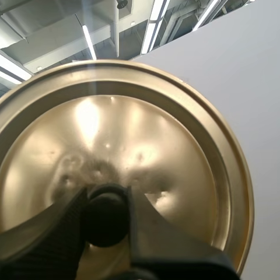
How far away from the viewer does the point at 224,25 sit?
1.506ft

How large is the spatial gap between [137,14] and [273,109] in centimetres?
291.6

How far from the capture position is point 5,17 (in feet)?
6.621

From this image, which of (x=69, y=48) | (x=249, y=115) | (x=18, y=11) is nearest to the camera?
(x=249, y=115)

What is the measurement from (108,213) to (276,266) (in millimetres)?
474

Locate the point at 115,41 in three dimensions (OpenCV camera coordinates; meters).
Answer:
(-0.375, -1.480, 3.375)

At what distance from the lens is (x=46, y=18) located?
226.1 cm

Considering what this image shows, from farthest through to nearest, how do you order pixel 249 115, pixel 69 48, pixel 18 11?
pixel 69 48 → pixel 18 11 → pixel 249 115

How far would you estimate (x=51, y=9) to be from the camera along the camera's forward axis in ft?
7.147

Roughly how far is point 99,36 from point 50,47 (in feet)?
2.211

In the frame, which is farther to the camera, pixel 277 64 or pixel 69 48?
pixel 69 48

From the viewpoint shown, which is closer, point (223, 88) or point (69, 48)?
point (223, 88)

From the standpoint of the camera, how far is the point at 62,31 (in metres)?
2.534

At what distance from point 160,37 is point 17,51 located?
1932 mm

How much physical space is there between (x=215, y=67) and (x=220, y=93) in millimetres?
53

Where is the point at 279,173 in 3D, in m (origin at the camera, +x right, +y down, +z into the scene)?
(0.263, 0.065, 0.436)

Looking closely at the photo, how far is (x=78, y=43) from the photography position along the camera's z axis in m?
2.821

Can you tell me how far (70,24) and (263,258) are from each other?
2719 mm

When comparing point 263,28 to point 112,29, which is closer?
point 263,28

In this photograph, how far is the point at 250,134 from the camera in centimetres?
43.7

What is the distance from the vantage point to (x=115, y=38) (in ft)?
10.762

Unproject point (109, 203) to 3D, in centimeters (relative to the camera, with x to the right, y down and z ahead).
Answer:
(-1.5, 3.2, 11.3)

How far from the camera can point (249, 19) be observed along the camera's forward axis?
0.462 metres
